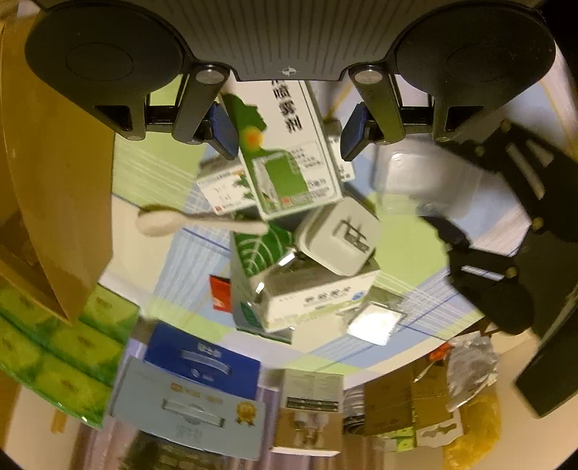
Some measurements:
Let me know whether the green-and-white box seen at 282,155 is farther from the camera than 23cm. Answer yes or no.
no
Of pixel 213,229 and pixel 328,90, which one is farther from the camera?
pixel 213,229
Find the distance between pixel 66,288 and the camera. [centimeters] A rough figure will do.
~21cm
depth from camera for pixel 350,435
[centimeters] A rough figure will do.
~133cm
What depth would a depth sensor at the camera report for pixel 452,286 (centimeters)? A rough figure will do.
~19cm
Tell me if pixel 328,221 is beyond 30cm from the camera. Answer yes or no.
no
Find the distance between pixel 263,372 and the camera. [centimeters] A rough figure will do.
~55cm
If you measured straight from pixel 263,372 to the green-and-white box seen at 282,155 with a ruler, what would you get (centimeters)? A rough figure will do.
~55cm
